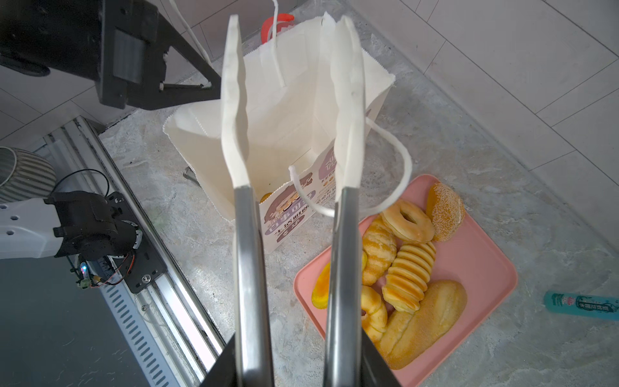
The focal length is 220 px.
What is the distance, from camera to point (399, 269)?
388 millimetres

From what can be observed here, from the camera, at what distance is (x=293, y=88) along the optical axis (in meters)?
0.29

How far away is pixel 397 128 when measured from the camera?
0.51m

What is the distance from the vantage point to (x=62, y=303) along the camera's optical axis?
0.41m

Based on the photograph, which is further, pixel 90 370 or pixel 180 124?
pixel 90 370

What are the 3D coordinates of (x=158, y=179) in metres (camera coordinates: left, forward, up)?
(0.307, 0.481, 0.062)

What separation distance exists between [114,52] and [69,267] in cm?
48.9

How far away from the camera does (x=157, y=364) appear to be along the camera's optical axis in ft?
1.28

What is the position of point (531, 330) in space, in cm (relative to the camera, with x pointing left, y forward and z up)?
(-44.6, 41.3, -21.5)

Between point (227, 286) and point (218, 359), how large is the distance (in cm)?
39.6

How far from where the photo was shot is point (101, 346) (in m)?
0.40

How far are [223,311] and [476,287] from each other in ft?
1.63

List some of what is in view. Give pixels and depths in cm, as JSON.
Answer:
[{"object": "pink tray", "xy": [485, 268], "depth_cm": 43.6}, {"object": "paper bag", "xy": [191, 134], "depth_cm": 23.8}, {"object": "fake bread", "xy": [401, 291], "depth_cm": 37.0}]

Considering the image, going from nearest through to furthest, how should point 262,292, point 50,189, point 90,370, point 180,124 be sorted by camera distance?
point 262,292 < point 180,124 < point 90,370 < point 50,189

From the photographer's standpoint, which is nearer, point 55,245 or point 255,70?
point 255,70

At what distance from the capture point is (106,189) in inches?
18.61

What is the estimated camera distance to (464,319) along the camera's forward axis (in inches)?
16.27

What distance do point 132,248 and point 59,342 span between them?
0.20 metres
